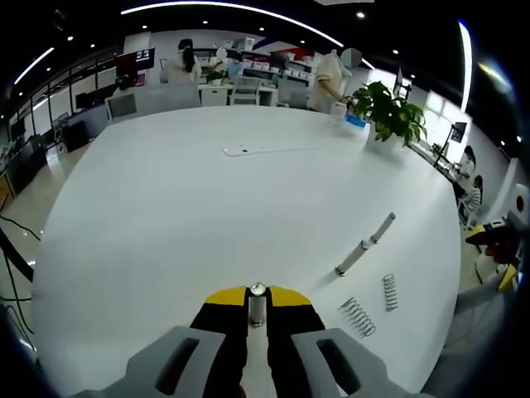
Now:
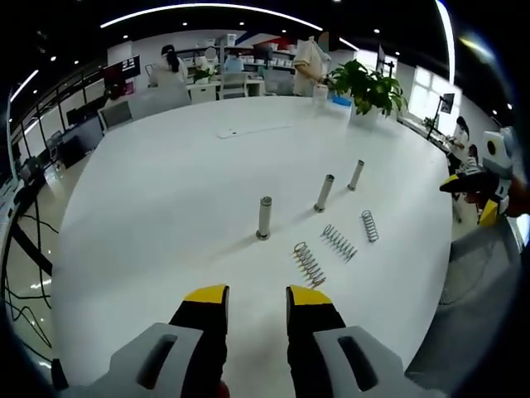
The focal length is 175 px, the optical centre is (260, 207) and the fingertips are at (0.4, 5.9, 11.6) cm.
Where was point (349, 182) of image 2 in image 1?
[373, 234]
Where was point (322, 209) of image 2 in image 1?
[343, 272]
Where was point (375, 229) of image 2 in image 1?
[395, 294]
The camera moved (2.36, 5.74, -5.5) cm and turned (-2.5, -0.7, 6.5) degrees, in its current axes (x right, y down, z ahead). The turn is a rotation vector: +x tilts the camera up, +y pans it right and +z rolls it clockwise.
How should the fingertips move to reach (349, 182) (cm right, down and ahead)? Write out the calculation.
Same point in image 1: (373, 234)
Lens distortion: too large to triangulate
Depth ≈ 29.3 cm
Right of the camera ≈ 16.5 cm
Down from the camera ≈ -4.5 cm
From the fingertips = (right, down, depth) - fingertips = (16.5, -4.5, 29.3) - (0.4, 5.9, 11.6) = (16.1, -10.4, 17.7) cm
Between the fingers? no
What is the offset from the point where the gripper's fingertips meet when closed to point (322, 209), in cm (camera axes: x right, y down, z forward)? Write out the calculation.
Same point in image 1: (343, 272)
Lens distortion: too large to triangulate
Depth ≈ 25.1 cm
Right of the camera ≈ 9.2 cm
Down from the camera ≈ 0.3 cm
From the fingertips = (right, down, depth) - fingertips = (9.2, 0.3, 25.1) - (0.4, 5.9, 11.6) = (8.8, -5.6, 13.5) cm
Between the fingers? no
